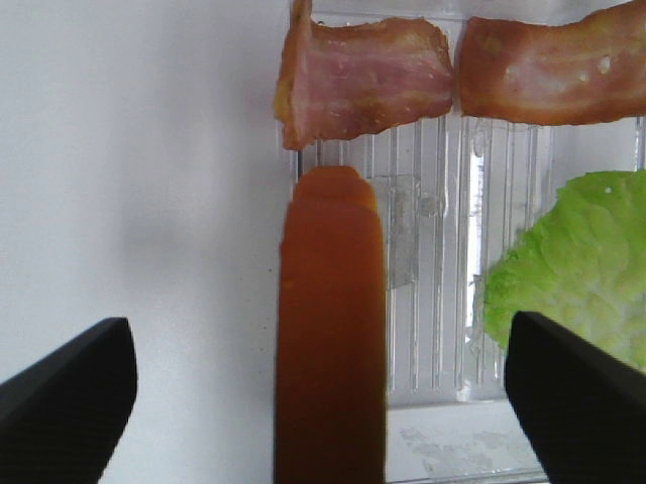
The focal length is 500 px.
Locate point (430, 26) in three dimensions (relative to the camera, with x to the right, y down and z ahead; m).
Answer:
(0.046, -0.082, 0.212)

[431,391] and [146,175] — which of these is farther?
[431,391]

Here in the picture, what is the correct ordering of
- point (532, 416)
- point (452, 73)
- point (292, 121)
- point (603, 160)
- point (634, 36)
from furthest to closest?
1. point (603, 160)
2. point (452, 73)
3. point (634, 36)
4. point (292, 121)
5. point (532, 416)

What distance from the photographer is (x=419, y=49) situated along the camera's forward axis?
0.211 meters

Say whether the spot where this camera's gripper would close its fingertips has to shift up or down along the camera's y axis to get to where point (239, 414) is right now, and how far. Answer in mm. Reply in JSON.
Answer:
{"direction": "down", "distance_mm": 52}

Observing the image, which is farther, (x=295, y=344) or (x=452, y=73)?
(x=452, y=73)

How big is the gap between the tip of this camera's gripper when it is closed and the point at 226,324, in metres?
0.100

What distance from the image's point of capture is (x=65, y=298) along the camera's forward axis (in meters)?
0.198

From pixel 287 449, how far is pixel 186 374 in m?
0.134

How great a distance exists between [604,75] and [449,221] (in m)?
0.083

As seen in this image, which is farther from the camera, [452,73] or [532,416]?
[452,73]

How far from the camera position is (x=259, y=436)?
21.8 cm

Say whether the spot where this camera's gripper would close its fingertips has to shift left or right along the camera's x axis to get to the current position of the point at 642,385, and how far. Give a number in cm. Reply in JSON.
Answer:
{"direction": "right", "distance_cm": 5.5}

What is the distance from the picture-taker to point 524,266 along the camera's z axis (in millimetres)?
224

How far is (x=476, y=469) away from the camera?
19.1 centimetres

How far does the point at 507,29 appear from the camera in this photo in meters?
0.215

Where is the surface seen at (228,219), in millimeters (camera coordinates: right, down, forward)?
(-39, 0, 208)

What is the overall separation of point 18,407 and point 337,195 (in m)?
0.066

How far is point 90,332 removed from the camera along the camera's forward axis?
0.107 meters

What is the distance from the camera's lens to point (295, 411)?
8.8 centimetres

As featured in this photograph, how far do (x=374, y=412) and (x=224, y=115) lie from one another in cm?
14.7

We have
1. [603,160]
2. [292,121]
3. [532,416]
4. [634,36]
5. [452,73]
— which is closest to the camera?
[532,416]

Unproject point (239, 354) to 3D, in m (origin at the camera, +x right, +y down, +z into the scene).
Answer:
(-0.035, 0.058, 0.213)

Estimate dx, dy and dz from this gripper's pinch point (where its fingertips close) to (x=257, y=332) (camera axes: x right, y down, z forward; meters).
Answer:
(-0.027, 0.017, 0.093)

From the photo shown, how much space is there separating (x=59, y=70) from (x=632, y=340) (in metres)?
0.239

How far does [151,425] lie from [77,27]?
0.529ft

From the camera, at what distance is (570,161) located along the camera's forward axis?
234 millimetres
